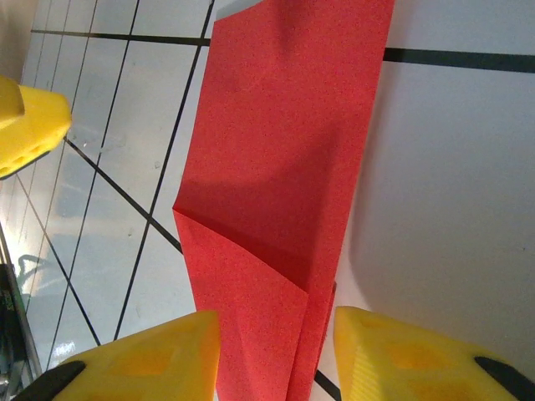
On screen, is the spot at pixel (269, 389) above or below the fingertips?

Below.

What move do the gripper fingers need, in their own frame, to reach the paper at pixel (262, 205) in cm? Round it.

Left 0 cm, up 2 cm and forward 5 cm.

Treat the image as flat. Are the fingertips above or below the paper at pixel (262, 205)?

Below.

